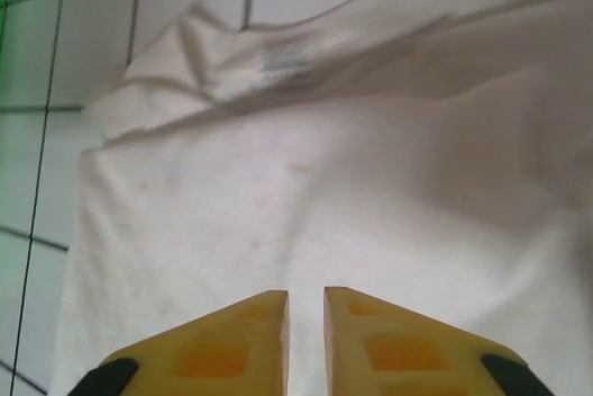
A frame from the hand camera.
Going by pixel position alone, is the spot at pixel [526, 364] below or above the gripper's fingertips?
In the picture, the spot at pixel [526, 364] is below the gripper's fingertips.
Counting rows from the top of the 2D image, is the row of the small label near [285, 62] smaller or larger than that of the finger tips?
The row number is smaller for the small label near [285, 62].
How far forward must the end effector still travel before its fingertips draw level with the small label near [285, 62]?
That'd be 14.7 cm.
